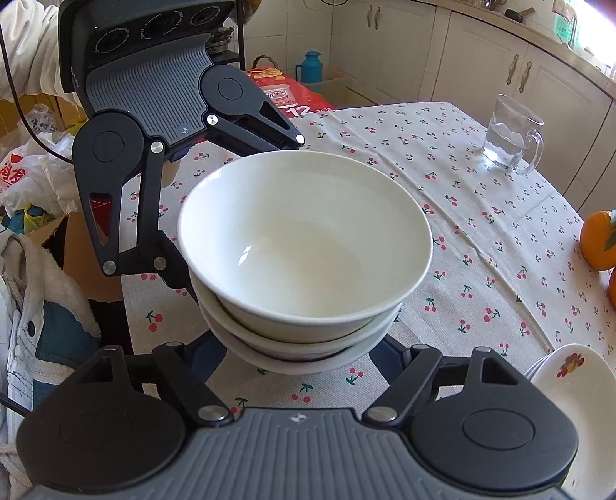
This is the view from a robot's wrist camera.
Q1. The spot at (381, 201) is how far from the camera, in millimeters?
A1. Roughly 134 millimeters.

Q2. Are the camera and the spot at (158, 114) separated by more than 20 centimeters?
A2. No.

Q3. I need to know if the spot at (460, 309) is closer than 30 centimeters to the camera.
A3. Yes.

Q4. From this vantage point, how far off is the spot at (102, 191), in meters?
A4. 0.115 meters or so.

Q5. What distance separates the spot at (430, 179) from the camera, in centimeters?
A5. 29.3 centimeters.

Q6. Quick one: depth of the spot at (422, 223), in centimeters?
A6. Approximately 11.4 centimeters.

